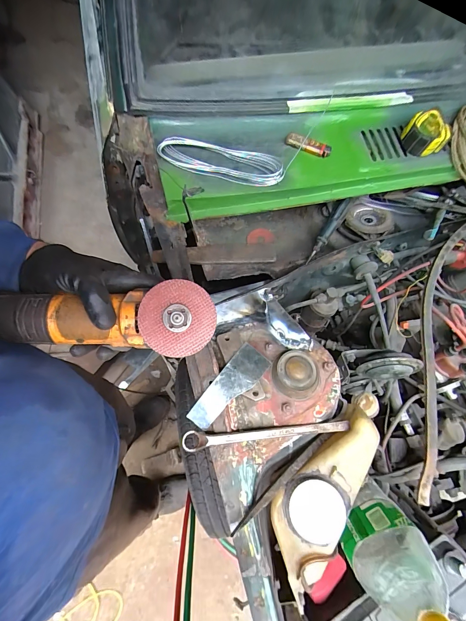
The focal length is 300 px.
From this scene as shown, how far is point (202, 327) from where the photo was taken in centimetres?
31.2

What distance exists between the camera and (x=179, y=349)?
1.013ft

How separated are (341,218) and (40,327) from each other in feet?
1.74

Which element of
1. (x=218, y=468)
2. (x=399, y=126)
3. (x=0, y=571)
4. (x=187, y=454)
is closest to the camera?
(x=0, y=571)

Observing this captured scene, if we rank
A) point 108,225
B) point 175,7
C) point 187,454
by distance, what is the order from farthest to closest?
point 108,225, point 187,454, point 175,7

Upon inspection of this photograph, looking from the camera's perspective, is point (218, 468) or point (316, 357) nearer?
point (218, 468)

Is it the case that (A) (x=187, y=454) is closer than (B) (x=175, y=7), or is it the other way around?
(B) (x=175, y=7)

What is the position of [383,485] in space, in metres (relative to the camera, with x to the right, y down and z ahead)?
(0.289, 0.337, 0.572)

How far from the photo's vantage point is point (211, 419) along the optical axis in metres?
0.41

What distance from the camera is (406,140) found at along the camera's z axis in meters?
0.52

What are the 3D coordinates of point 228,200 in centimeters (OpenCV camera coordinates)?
(-0.8, -19.0, 51.1)

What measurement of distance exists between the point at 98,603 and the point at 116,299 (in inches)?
53.48

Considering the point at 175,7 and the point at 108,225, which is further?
the point at 108,225

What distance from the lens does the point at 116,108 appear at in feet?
1.75

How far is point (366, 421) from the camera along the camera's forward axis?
43.2 centimetres

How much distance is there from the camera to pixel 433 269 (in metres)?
0.50

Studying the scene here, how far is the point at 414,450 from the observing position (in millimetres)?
627

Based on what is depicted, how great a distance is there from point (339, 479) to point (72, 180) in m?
2.00

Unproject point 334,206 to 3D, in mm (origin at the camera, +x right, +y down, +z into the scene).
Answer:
(206, -210, 600)

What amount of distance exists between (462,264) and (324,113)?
396mm

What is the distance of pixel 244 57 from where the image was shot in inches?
23.34

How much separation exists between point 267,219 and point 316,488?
1.671 ft

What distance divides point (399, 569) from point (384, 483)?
7.01 inches
